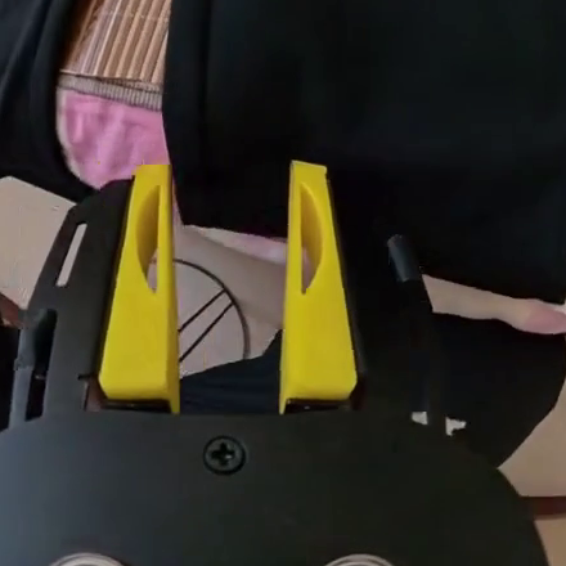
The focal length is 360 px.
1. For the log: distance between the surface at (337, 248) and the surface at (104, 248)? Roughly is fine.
It's about 6 centimetres.
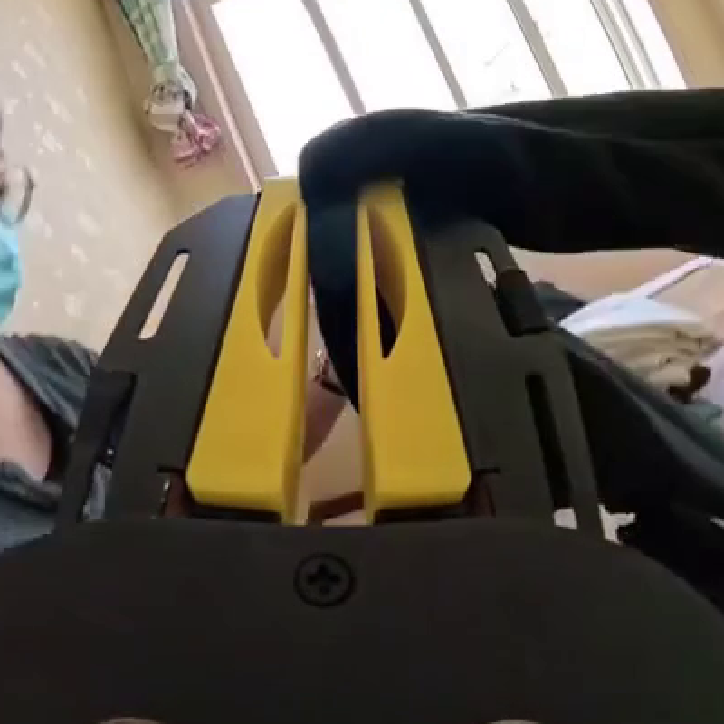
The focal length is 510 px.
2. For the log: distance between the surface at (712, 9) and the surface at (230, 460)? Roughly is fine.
It's about 230 centimetres.
